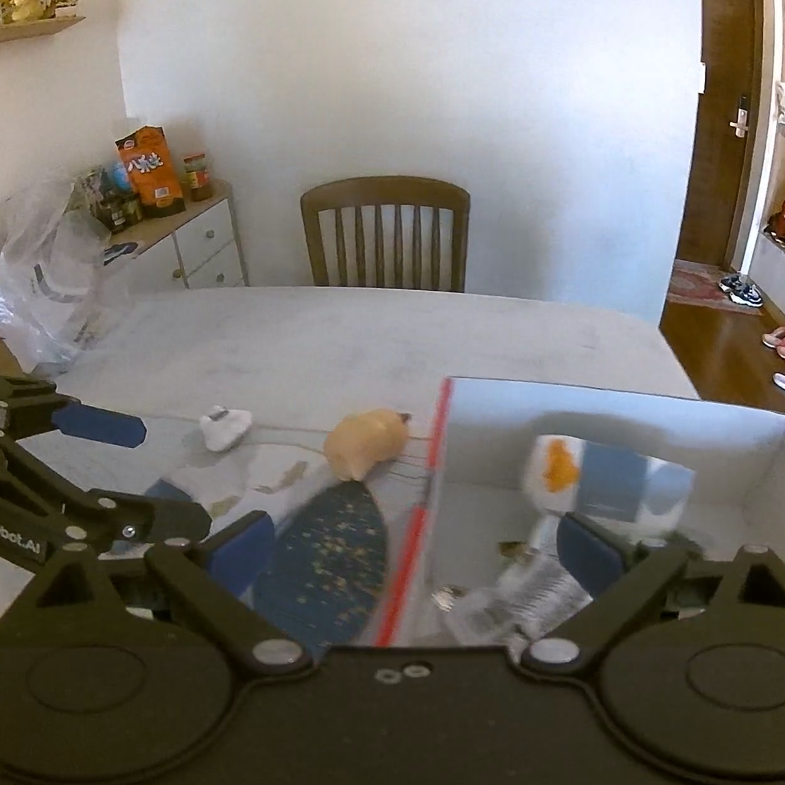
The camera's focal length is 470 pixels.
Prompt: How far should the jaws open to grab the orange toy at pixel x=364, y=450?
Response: 46 mm

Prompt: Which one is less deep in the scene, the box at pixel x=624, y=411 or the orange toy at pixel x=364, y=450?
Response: the box

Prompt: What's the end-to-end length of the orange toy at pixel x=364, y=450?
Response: 79 mm

